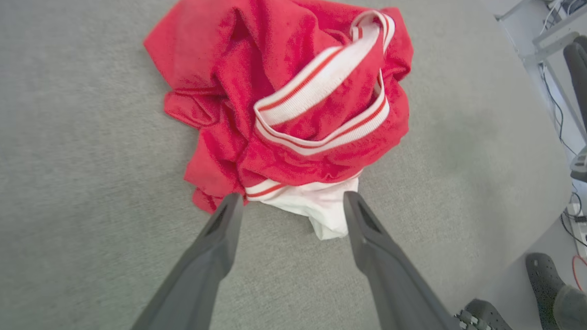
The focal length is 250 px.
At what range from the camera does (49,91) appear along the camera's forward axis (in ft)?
0.606

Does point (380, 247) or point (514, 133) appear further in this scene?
point (514, 133)

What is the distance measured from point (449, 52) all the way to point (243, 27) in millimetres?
351

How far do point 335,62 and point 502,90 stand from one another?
1.341ft

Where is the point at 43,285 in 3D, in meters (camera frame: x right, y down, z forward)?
(-0.160, 0.077, 0.158)

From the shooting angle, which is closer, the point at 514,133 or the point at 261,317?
the point at 261,317

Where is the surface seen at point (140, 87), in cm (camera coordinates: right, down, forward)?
(-12.6, -6.4, 20.7)

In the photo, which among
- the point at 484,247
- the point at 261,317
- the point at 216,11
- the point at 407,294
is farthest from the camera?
the point at 484,247

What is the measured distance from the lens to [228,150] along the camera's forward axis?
0.185 meters

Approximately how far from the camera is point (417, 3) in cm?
39.0

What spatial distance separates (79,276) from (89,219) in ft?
0.123

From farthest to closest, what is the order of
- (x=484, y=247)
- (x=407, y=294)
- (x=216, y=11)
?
(x=484, y=247)
(x=216, y=11)
(x=407, y=294)

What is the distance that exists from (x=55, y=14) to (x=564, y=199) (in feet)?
2.354

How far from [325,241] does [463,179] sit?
0.692 ft

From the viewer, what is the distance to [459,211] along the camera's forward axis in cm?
30.4

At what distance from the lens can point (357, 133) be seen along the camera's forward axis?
0.576 feet

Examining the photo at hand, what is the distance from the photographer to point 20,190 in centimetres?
16.4

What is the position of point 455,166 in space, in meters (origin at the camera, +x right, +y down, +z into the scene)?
(0.203, 0.002, 0.315)

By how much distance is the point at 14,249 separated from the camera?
6.15 inches

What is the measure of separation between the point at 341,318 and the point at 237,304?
95mm

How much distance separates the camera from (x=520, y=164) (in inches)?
14.77

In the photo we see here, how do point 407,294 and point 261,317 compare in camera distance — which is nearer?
point 407,294

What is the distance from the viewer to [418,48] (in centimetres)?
34.5
